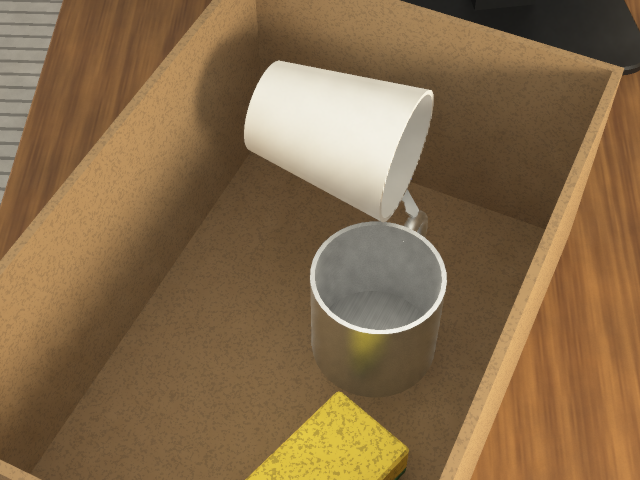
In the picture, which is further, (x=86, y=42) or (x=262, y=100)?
(x=86, y=42)

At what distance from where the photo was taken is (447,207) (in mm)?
754

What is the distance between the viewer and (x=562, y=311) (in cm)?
70.1

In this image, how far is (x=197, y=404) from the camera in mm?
656

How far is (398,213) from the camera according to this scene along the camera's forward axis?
0.751 metres

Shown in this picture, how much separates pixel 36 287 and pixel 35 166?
0.836 ft

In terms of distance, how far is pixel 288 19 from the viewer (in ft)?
2.278

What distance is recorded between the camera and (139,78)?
2.767ft

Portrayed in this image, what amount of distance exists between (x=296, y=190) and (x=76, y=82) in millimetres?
225

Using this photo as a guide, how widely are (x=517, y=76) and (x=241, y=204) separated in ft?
0.771

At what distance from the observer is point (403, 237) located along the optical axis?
0.646 metres

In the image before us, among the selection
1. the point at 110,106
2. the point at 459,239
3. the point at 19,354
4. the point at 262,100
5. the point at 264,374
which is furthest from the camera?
the point at 110,106

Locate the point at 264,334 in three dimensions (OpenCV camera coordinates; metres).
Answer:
(-0.039, 0.066, 0.688)

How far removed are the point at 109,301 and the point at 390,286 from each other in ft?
0.637

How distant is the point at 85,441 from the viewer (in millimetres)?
641

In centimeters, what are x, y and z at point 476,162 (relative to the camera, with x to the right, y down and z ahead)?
(11.4, -5.6, 71.9)

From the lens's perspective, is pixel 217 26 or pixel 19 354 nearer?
pixel 19 354
